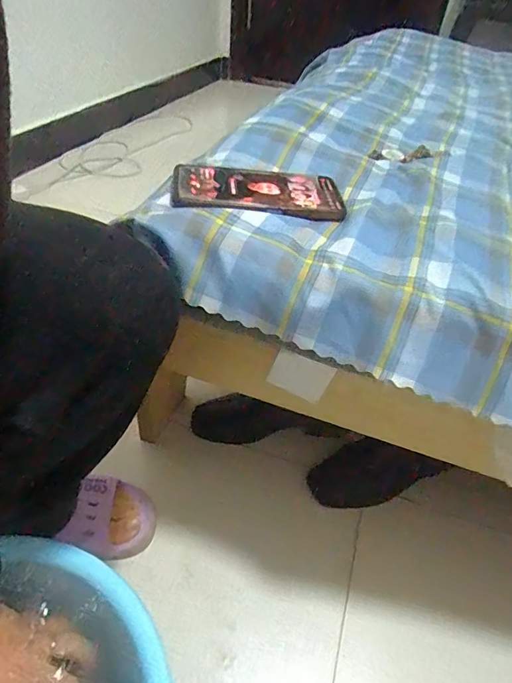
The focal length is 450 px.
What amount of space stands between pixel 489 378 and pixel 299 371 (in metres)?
0.185

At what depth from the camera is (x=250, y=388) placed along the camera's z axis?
1.811ft

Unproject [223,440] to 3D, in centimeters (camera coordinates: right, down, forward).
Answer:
(-5.2, 15.9, 72.5)

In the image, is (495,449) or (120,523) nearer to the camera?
(495,449)

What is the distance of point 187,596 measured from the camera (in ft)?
1.815

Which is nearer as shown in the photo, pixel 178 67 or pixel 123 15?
pixel 123 15

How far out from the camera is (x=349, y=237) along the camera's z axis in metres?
0.395

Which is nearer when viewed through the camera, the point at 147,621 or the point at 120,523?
the point at 147,621

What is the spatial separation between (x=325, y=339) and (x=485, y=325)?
0.124 meters

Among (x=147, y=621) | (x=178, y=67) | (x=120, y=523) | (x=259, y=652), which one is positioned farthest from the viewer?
(x=178, y=67)

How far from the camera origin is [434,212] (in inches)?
17.85

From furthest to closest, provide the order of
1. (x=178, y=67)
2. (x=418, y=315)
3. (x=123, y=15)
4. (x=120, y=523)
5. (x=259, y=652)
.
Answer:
(x=178, y=67) → (x=123, y=15) → (x=120, y=523) → (x=259, y=652) → (x=418, y=315)

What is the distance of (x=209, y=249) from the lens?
14.74 inches

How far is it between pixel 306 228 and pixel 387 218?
8.9cm

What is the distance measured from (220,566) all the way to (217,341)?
0.983 feet

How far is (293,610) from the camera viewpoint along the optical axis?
54.6 centimetres

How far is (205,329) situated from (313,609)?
14.27 inches

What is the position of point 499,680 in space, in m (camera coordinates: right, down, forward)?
(0.271, 0.378, 0.503)

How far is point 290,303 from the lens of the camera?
36.7 cm

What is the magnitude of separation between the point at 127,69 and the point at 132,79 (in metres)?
0.036

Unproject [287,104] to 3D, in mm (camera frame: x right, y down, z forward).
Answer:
(43, -325, 620)

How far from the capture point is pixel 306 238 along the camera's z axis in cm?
39.3

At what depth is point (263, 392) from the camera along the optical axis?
1.806 feet
